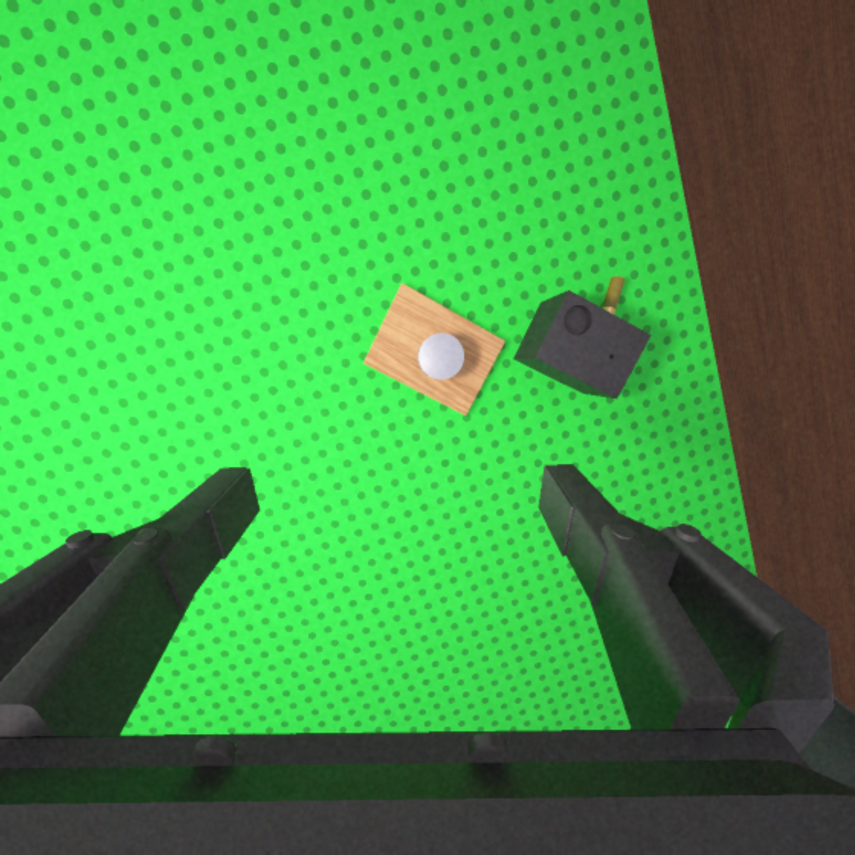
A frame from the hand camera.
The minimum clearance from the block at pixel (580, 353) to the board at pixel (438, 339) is 0.019 meters.
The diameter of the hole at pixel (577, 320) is 0.027 meters.
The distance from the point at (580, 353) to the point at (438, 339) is 0.136 meters.
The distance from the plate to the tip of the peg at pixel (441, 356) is 0.025 meters.
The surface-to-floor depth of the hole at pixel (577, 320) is 0.009 meters.
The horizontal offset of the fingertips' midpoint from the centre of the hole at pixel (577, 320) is 0.189 meters.
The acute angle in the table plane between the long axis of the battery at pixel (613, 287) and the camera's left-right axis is 77 deg.
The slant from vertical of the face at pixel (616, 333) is 90 deg.
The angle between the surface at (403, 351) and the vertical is 90 deg.
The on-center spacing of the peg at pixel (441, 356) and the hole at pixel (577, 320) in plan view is 0.128 meters.
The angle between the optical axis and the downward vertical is 11 deg.
